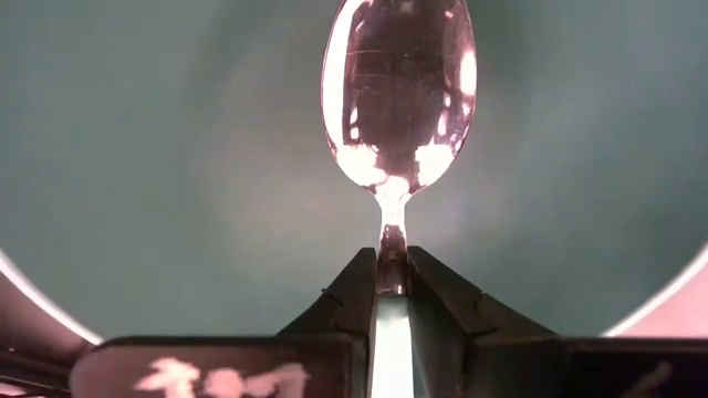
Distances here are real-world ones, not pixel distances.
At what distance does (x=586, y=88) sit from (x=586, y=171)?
0.120 ft

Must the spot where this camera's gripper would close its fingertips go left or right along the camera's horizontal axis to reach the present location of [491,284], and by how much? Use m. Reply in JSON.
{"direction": "right", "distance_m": 0.058}

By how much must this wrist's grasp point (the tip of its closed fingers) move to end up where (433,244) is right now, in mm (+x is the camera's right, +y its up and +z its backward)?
(30, -4, -76)

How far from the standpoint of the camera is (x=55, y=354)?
0.251 m

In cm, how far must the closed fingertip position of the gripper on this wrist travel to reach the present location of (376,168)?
3.0

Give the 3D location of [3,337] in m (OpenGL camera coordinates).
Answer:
(-0.236, -0.092, -0.238)

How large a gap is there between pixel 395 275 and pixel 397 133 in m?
0.039

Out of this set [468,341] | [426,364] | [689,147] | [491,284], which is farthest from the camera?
[491,284]

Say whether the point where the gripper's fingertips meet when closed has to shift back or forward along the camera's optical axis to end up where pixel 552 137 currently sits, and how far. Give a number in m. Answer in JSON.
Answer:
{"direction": "forward", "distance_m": 0.048}

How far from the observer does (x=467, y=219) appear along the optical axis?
181 mm

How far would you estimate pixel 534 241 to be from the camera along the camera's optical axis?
0.173 metres

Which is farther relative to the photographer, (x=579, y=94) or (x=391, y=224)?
(x=579, y=94)

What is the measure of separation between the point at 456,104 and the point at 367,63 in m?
0.026

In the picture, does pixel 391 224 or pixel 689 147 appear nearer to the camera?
pixel 391 224

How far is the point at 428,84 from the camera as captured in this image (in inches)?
3.68

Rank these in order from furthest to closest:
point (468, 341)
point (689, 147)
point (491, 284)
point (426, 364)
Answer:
point (491, 284) → point (689, 147) → point (426, 364) → point (468, 341)

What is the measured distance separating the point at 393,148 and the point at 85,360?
7.9cm

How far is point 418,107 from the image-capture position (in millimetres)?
95

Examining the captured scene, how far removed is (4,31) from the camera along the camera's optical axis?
0.114 metres

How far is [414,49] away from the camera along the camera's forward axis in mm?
91

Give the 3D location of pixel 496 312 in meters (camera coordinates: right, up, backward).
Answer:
(0.026, -0.020, -0.065)

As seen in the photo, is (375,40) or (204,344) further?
(375,40)

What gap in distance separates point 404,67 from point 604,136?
107 mm

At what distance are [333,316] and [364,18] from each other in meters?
0.073

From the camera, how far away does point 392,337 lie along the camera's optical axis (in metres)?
0.090

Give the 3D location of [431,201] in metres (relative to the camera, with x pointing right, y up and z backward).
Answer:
(0.039, 0.000, -0.183)

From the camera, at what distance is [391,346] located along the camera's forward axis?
3.52 inches
